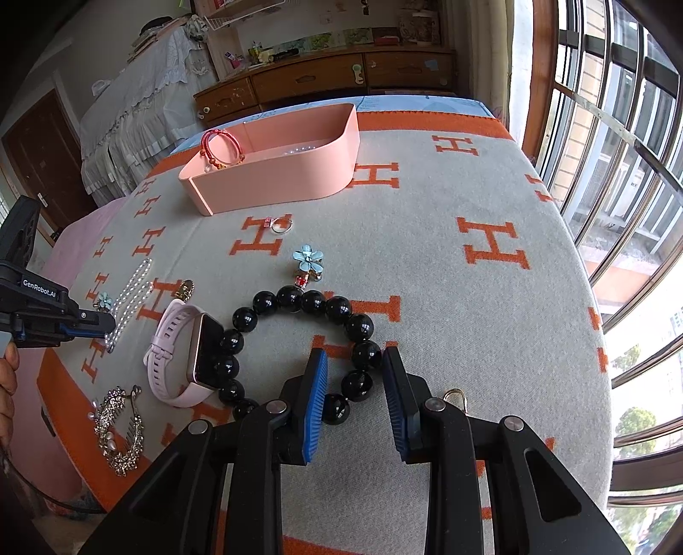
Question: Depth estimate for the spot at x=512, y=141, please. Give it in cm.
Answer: 24.4 cm

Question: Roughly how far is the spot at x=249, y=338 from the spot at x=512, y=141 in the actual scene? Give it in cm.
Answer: 35.6 cm

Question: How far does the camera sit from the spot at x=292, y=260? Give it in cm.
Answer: 17.8 cm

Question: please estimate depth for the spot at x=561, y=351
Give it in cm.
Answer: 11.4 cm

